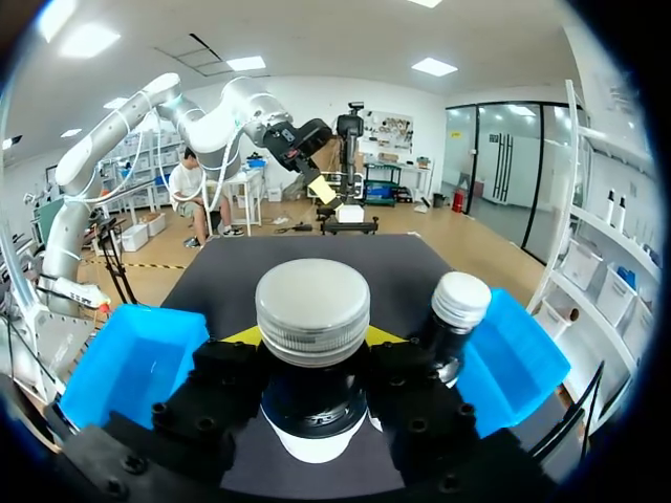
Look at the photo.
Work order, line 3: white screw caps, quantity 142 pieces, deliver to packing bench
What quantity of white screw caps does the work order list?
142 pieces

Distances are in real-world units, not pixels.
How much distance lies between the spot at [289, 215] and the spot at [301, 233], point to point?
0.68 meters.

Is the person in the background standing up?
No, the person in the background is sitting down.

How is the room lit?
The room is brightly lit by white ceiling lights.

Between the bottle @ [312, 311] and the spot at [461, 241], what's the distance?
3.15 meters.

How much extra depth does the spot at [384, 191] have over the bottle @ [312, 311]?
3.97 meters.

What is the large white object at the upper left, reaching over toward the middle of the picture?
A robot arm

